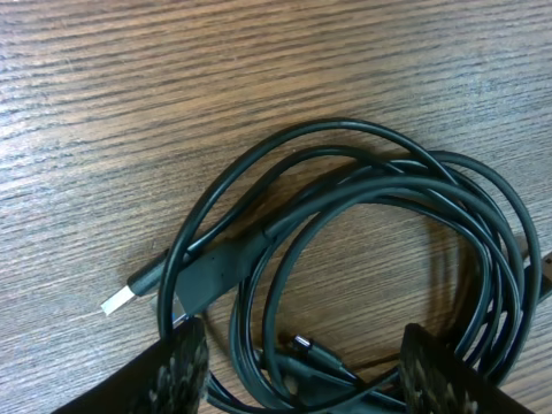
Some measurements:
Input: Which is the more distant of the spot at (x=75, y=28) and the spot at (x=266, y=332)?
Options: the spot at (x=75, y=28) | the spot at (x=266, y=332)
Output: the spot at (x=266, y=332)
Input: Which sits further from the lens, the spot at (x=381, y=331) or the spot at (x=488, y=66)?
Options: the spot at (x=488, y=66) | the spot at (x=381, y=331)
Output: the spot at (x=381, y=331)
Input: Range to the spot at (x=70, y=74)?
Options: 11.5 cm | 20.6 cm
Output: 11.5 cm
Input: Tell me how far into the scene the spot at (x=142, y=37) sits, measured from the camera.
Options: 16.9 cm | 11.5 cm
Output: 11.5 cm
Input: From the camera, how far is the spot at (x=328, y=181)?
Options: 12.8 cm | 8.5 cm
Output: 12.8 cm
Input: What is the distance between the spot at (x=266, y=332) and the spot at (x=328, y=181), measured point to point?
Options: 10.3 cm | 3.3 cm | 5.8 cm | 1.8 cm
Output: 5.8 cm
